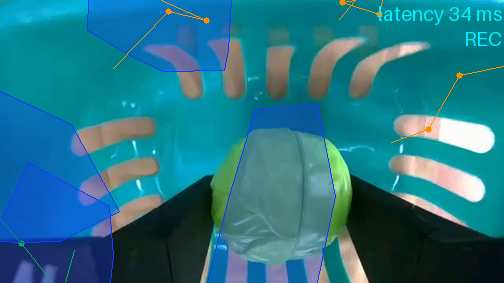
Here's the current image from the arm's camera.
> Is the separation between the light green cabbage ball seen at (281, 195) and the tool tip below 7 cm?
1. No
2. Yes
2
